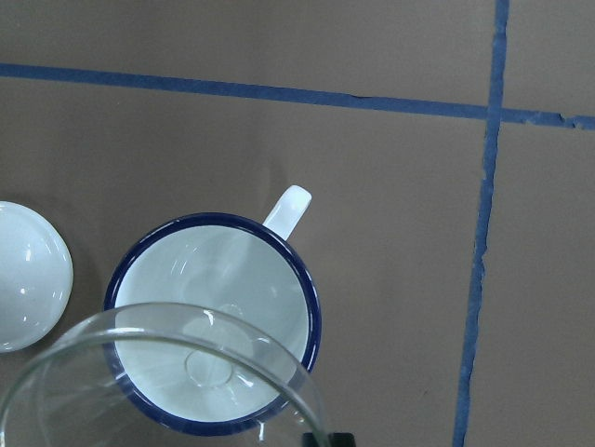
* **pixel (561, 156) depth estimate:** 0.305 meters
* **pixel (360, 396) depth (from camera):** 0.311 meters
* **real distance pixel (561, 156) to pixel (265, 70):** 0.220 meters
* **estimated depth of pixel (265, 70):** 0.312 meters
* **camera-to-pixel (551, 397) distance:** 0.306 meters
